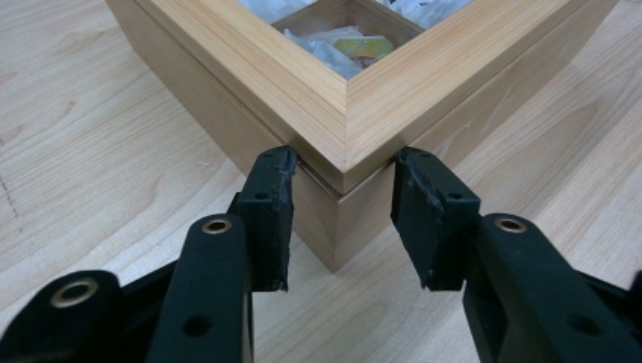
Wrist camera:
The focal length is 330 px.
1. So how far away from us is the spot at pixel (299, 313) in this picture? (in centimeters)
about 14.9 cm
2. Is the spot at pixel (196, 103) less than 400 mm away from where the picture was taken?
yes
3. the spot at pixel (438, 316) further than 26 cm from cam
no
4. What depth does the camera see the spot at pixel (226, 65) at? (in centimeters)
about 10.0 cm
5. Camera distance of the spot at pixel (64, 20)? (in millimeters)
about 269 mm
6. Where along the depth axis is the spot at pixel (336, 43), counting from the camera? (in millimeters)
about 153 mm
